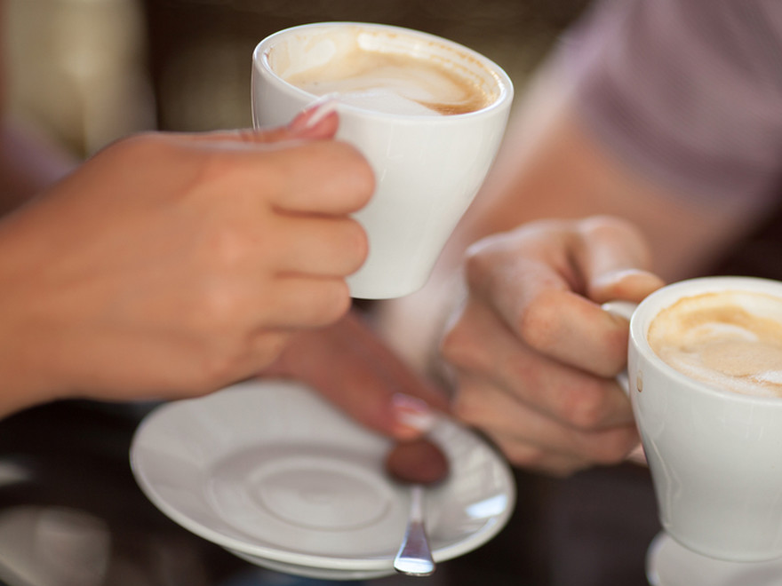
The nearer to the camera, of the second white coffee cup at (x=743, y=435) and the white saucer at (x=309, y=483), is the second white coffee cup.
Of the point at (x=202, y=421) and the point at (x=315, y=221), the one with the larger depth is the point at (x=202, y=421).
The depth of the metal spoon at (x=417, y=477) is 53 cm.
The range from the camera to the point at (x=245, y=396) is 56 cm.
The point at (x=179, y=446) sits 51 cm from the camera.
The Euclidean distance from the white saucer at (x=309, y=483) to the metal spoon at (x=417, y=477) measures 4 cm.
